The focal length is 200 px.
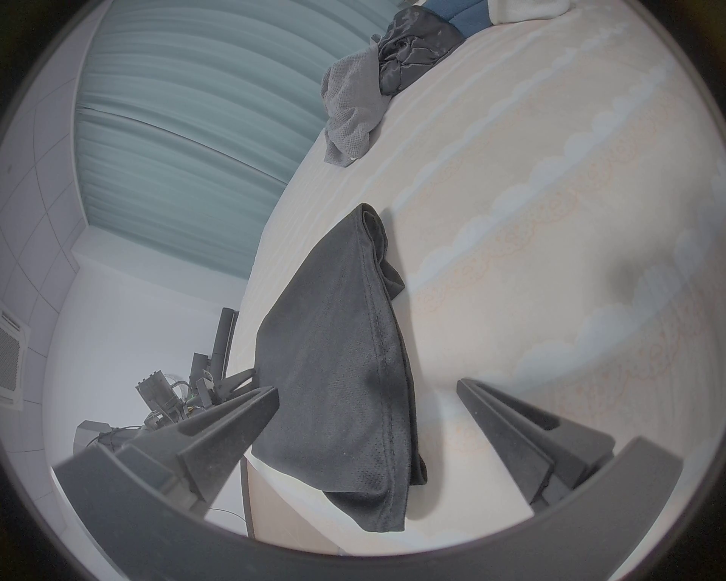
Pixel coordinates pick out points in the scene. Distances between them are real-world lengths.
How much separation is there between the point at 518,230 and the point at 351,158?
0.942 ft

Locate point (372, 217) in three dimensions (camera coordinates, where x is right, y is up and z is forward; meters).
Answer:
(0.008, 0.060, 0.154)

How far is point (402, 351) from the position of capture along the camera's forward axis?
0.356ft

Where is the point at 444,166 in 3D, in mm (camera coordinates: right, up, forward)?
(63, 95, 128)

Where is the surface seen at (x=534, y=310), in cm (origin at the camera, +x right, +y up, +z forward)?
(7.2, -0.8, 6.6)

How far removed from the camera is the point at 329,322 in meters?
0.166

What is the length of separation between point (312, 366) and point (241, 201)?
1872mm

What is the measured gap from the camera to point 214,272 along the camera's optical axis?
7.151 feet

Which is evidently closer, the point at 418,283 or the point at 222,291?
the point at 418,283

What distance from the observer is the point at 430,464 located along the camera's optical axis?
75 millimetres

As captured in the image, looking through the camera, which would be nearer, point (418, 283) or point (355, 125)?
point (418, 283)

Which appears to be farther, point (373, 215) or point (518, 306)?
point (373, 215)

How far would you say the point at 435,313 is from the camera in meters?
0.106

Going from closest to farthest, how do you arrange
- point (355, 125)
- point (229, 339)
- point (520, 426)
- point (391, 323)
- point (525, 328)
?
point (520, 426), point (525, 328), point (391, 323), point (355, 125), point (229, 339)

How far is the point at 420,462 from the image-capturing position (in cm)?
8.0

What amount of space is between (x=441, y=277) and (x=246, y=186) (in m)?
1.834

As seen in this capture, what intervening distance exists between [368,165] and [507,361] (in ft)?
0.871

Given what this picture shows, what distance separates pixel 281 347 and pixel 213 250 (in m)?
2.359

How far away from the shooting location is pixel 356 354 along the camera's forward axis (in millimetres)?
129

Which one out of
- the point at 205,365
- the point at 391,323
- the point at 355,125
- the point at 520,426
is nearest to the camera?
the point at 520,426

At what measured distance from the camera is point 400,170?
0.566 feet

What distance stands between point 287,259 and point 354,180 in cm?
23.7

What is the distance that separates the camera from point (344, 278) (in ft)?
0.529
